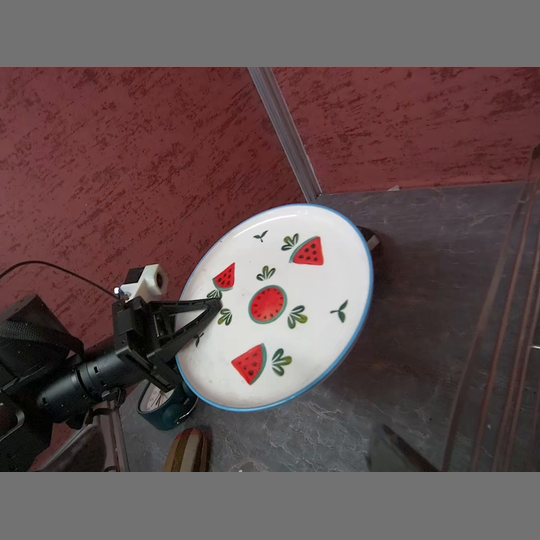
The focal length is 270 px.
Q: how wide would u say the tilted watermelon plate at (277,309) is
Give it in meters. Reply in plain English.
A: The true width of the tilted watermelon plate at (277,309) is 0.198 metres.
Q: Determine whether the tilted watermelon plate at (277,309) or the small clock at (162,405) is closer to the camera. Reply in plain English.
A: Comparing the tilted watermelon plate at (277,309) with the small clock at (162,405), the nearer to the camera is the tilted watermelon plate.
